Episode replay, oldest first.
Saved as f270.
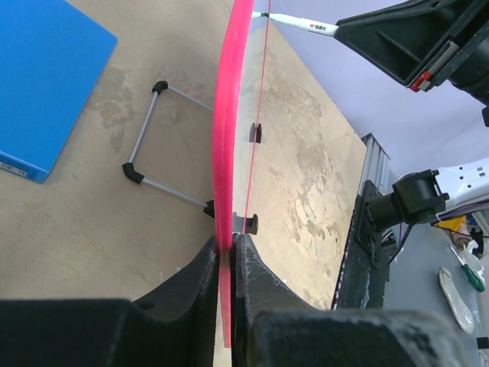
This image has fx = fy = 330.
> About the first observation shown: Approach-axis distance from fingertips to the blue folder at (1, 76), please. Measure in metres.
0.173 m.
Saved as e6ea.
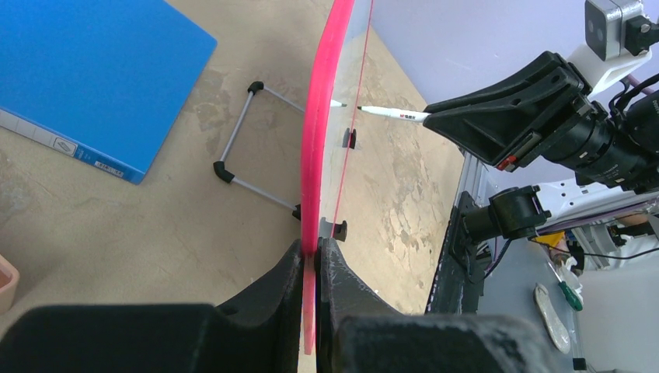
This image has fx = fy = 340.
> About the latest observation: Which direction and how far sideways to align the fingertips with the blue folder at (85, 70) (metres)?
Left 0.199 m.
